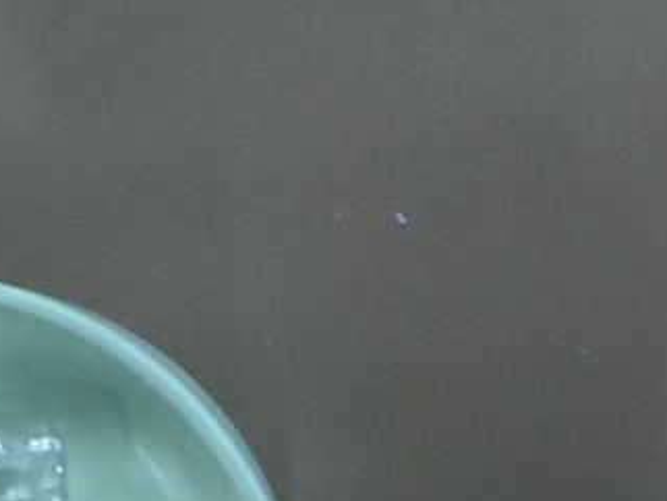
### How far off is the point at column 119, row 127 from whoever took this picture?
~213 mm

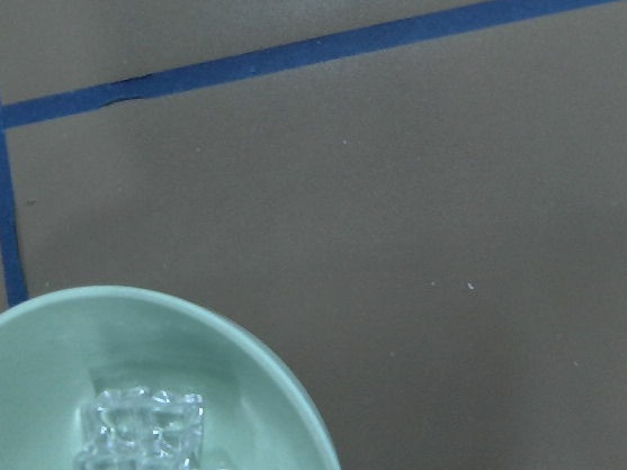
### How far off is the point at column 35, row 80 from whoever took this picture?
~213 mm

